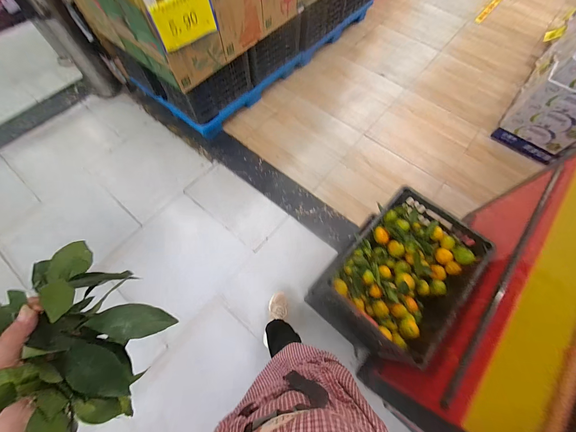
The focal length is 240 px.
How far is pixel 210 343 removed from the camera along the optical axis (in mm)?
1206

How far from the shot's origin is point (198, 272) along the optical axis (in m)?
1.30

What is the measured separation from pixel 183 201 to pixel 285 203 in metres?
0.63

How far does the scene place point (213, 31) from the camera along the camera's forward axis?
121.3 centimetres

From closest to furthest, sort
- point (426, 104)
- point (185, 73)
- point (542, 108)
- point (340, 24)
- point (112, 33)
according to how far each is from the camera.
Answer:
point (185, 73) → point (112, 33) → point (542, 108) → point (426, 104) → point (340, 24)

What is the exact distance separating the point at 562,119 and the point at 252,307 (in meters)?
2.25

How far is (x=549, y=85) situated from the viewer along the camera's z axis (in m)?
1.43

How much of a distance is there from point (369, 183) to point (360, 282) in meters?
0.98

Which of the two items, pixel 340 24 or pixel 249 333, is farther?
pixel 340 24

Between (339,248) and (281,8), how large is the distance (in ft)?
5.13

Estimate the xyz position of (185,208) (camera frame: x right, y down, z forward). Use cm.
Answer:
(-62.2, -4.8, 147.5)

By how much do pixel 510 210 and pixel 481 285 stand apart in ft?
1.95

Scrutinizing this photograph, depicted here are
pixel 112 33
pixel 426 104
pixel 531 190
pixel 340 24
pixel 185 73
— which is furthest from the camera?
pixel 340 24

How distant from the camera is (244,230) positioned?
4.678ft

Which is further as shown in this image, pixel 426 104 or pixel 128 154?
pixel 426 104

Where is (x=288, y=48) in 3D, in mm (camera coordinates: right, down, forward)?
(2, -1299, 1890)

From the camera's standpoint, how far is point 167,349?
113.8cm

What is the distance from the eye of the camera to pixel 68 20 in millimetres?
1633

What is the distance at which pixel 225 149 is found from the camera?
1722mm

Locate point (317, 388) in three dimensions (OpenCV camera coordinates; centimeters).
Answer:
(5.2, 30.6, 43.3)

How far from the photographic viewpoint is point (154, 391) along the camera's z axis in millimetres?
1070

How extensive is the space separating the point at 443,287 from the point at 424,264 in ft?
0.32
